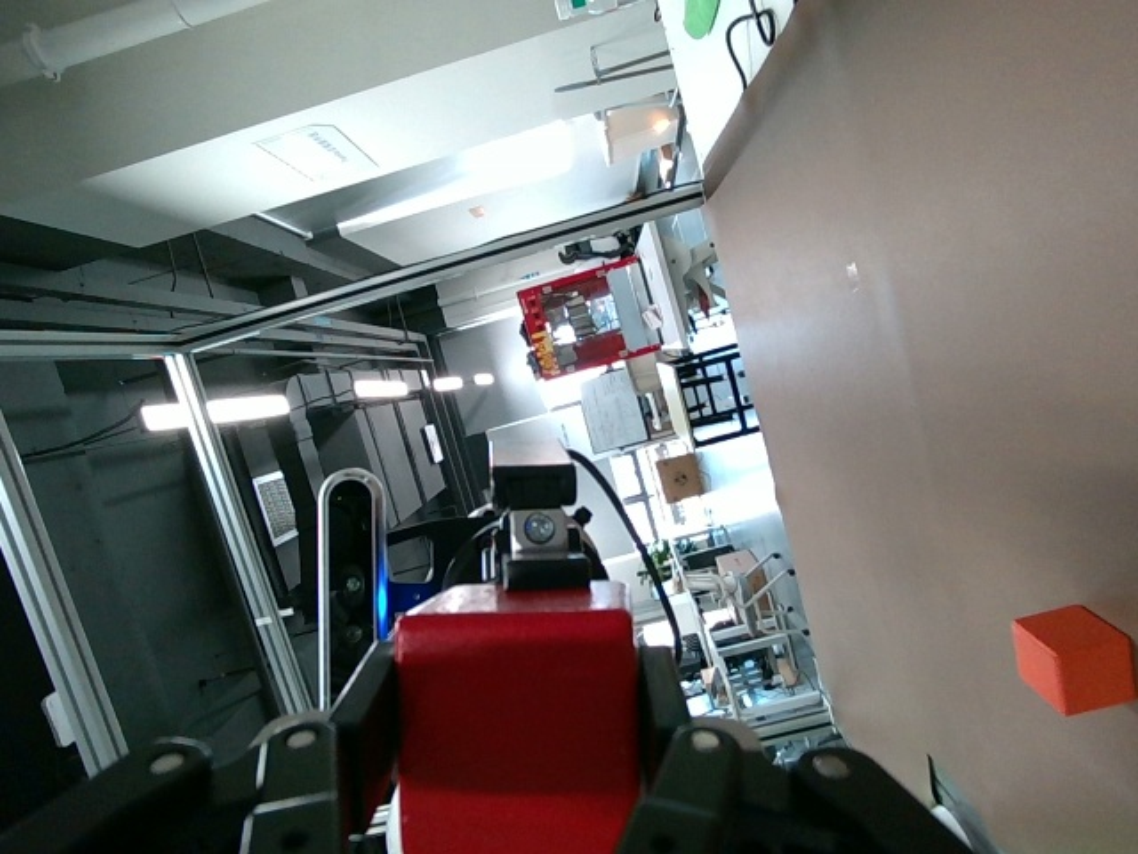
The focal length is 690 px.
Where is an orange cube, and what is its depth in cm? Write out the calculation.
Pixel: (1073, 657)
Edge pixels: (1067, 607), (1088, 712)
Size in the image = √((1088 − 1067)² + (712 − 607)²) = 107 px
Actual size ≈ 7.0 cm
Depth = focal length × actual size ÷ size in the image = 690 × 7.0 ÷ 107 = 45.1 cm
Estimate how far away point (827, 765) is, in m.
0.105
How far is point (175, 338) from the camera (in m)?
1.476
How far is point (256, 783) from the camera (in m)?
0.108
